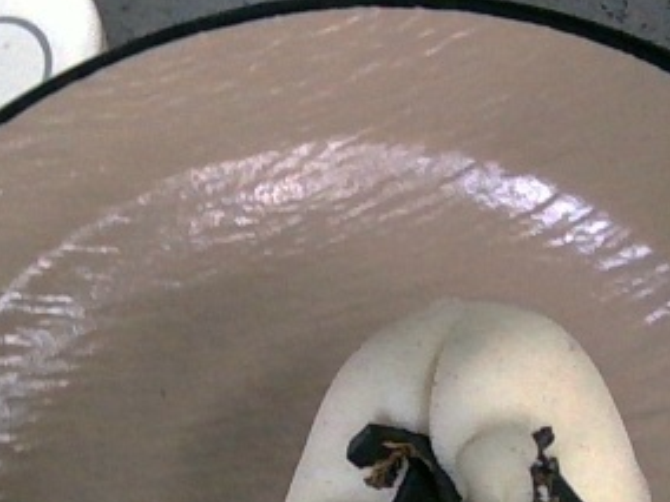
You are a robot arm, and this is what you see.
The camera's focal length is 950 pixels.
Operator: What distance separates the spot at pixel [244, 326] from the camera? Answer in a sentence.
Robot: The distance between the camera and the spot at pixel [244, 326] comes out to 18.8cm.
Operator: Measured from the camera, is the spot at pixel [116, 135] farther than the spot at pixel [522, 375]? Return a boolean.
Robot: True
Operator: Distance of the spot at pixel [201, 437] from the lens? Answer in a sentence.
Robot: The camera is separated from the spot at pixel [201, 437] by 18.0cm.
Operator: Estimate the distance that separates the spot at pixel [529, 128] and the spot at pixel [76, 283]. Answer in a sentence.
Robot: The spot at pixel [529, 128] and the spot at pixel [76, 283] sit about 9.4cm from each other.
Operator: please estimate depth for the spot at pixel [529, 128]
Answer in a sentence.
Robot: The depth at the spot at pixel [529, 128] is 17.8cm.
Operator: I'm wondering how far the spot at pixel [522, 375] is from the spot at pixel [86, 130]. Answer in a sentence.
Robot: The spot at pixel [86, 130] and the spot at pixel [522, 375] are 12.4cm apart.
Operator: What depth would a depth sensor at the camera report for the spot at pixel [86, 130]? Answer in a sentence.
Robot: The range from the camera to the spot at pixel [86, 130] is 19.2cm.
